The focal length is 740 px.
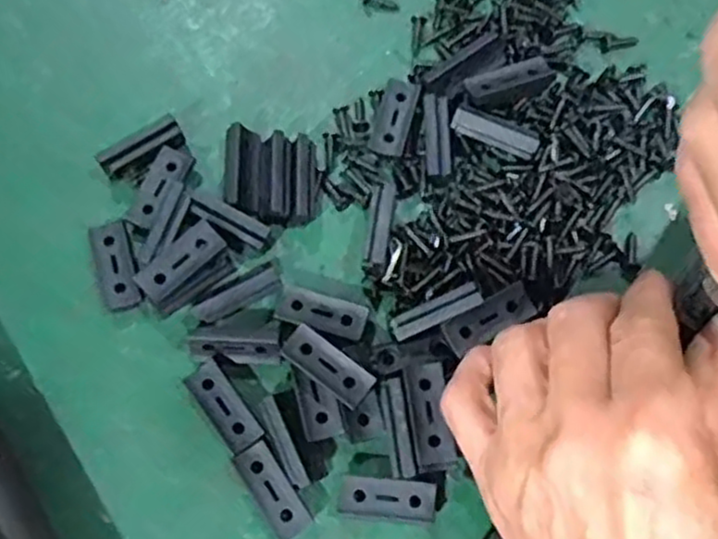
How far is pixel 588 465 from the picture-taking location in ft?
0.65

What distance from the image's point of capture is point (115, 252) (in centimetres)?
29.0

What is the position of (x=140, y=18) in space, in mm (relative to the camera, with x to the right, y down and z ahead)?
(-97, -111, 327)

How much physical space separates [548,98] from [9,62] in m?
0.23

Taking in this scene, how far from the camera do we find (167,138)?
11.80 inches

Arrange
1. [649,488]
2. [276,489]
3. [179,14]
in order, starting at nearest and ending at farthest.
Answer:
1. [649,488]
2. [276,489]
3. [179,14]

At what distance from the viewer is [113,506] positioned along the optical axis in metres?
0.27

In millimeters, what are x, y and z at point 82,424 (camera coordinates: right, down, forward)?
(-105, 59, 280)

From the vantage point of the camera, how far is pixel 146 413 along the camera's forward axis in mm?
279

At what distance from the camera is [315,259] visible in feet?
0.97

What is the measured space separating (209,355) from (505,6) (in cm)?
19.3

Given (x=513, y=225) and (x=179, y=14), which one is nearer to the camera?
(x=513, y=225)

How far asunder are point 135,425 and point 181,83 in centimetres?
14.4

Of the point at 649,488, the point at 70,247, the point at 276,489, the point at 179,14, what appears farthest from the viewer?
the point at 179,14

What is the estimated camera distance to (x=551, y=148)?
0.968 ft

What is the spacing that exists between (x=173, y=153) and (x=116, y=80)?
4.9 cm

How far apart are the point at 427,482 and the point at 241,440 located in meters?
0.07

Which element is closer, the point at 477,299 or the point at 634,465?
the point at 634,465

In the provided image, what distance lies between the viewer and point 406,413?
0.26 m

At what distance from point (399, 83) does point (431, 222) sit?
0.206ft

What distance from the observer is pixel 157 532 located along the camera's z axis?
26.9 cm

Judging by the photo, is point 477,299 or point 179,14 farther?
point 179,14

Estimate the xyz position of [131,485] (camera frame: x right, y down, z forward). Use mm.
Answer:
(-84, 80, 274)
